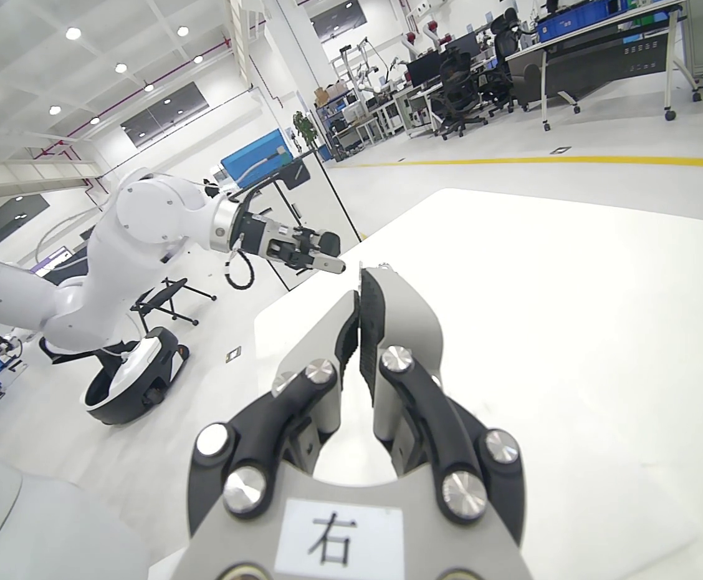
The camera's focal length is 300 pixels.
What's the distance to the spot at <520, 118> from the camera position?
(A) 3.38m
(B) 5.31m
A
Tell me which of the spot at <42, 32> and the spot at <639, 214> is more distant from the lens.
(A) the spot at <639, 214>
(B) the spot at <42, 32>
B
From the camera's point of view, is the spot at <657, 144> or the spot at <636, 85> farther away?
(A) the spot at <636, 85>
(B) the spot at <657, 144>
A
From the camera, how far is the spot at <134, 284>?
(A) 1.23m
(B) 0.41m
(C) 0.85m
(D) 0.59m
B
